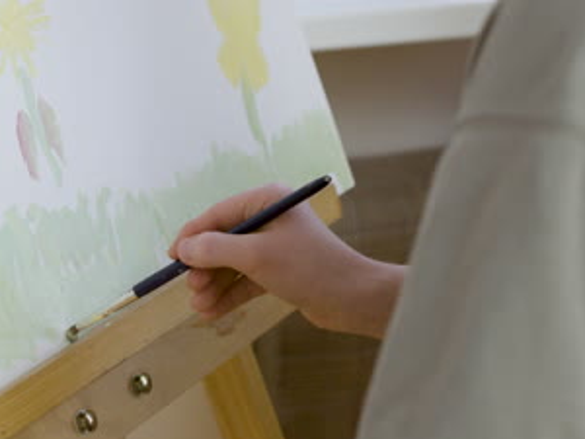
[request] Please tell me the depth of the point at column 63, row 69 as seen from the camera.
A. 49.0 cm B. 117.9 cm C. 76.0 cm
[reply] B
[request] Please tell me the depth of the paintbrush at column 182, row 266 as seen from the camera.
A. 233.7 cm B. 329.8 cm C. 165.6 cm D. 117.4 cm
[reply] D
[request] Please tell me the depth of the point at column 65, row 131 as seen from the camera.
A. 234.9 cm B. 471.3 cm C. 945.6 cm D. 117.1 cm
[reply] D
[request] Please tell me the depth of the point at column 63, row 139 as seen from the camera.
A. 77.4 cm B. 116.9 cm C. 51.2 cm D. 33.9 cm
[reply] B
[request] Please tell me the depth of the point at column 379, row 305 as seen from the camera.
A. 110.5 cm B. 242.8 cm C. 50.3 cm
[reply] A
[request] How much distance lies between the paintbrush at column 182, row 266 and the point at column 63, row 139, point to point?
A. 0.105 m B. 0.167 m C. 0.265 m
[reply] A
